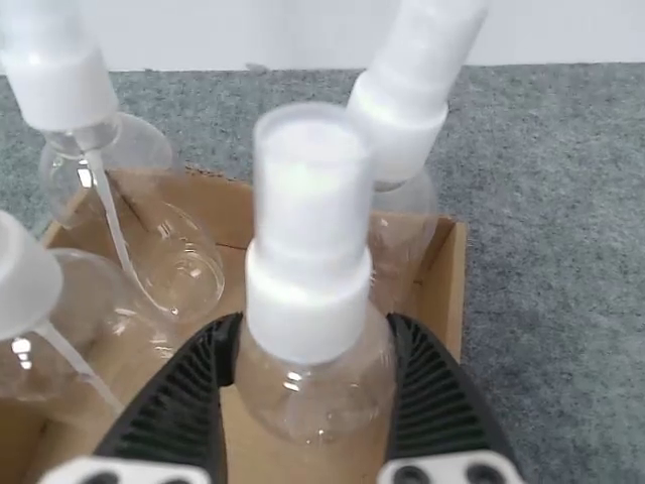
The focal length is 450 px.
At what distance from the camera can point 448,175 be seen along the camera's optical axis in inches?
11.12

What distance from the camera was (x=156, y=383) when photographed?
92mm

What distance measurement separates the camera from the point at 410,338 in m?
0.11

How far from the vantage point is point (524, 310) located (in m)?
0.24

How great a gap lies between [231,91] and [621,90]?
280 millimetres

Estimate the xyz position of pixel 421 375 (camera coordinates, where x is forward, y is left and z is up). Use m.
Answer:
(0.100, -0.020, -0.029)

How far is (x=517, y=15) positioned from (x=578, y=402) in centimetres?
25.0

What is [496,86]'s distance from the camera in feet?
1.05

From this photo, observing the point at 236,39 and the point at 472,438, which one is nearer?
the point at 472,438

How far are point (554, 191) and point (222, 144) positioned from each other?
0.723ft

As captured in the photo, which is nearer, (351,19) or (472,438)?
(472,438)

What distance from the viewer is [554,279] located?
0.25 meters

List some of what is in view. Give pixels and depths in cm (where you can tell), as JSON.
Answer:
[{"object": "bottle", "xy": [312, 398], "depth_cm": 11.5}, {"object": "cardboard box", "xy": [449, 293]}]

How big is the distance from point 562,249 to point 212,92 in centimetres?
26.8

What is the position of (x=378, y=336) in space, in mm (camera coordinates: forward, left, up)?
(119, -12, -24)

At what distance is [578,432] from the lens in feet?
0.69

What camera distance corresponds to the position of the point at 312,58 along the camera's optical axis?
1.149 ft

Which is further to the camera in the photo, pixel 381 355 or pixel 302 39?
pixel 302 39
